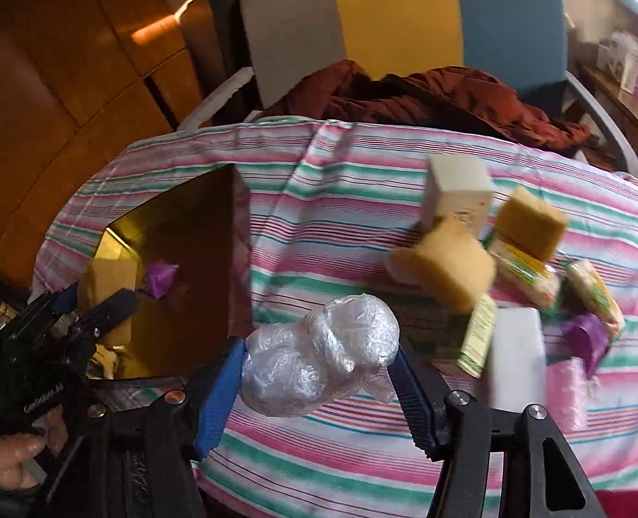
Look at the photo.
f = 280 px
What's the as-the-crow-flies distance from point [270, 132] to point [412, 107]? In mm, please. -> Somewhere around 276 millimetres.
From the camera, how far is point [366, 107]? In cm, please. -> Estimated at 49.0 centimetres.
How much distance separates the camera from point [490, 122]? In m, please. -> Close to 0.418 metres.
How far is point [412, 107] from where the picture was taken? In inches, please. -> I'd estimate 18.4 inches.
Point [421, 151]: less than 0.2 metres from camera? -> No
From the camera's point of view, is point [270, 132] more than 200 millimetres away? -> Yes
